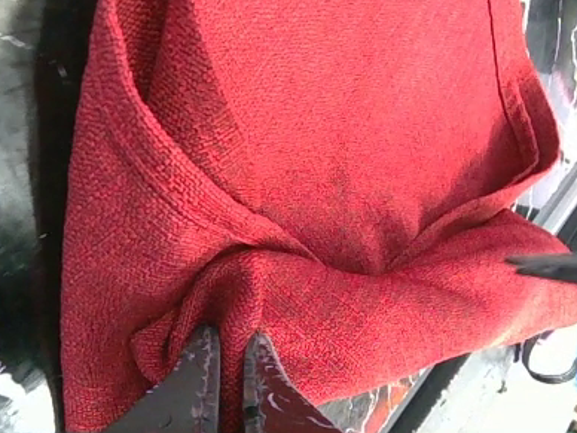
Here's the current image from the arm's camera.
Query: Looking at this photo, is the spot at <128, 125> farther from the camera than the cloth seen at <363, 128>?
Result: no
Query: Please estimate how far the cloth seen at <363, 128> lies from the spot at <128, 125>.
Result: 0.100 meters
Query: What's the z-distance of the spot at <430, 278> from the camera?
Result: 0.204 meters
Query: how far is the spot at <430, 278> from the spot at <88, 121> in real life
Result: 0.135 meters
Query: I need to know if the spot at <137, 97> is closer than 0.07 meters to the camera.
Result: no
